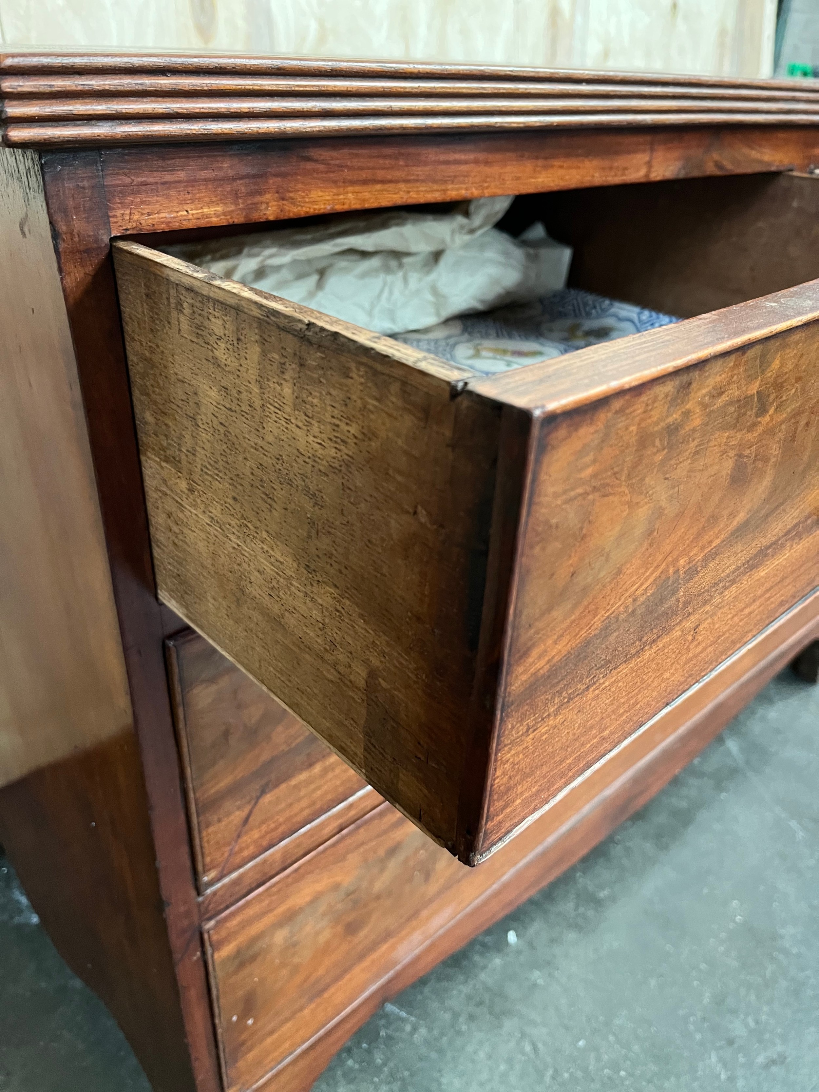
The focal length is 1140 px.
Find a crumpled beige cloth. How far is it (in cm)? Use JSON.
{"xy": [393, 265], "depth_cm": 91.7}
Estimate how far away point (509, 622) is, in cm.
51.3
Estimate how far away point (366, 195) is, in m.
0.692
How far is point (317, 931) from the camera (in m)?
0.934
